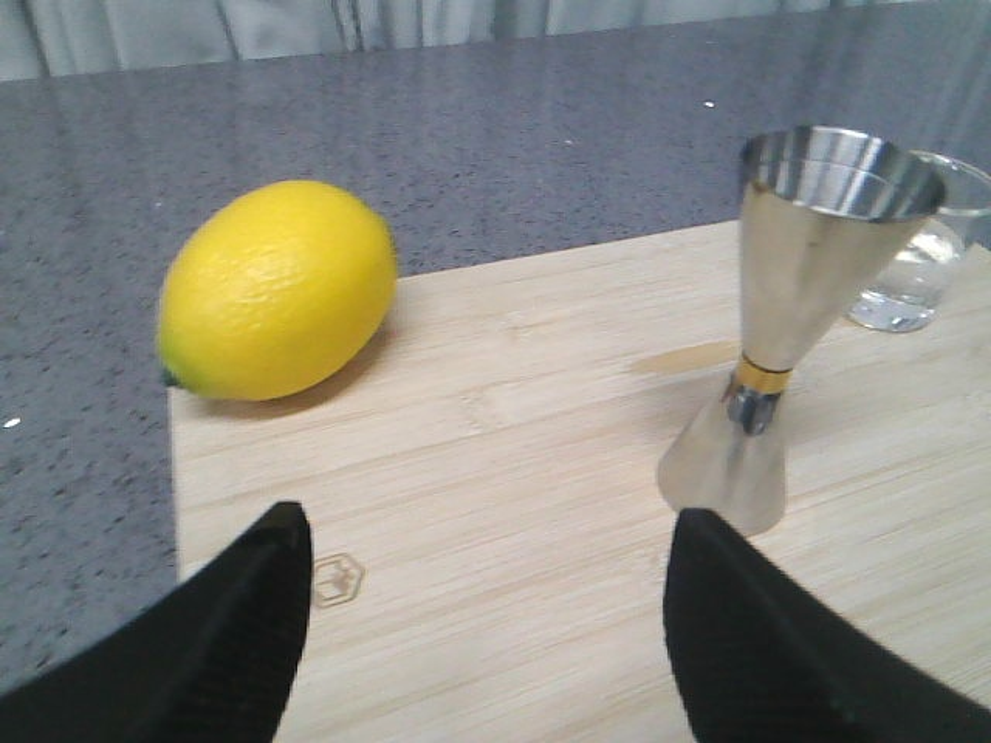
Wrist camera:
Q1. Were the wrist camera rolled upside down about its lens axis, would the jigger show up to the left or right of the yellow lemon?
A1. left

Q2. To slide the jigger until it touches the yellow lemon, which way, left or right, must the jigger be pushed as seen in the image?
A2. left

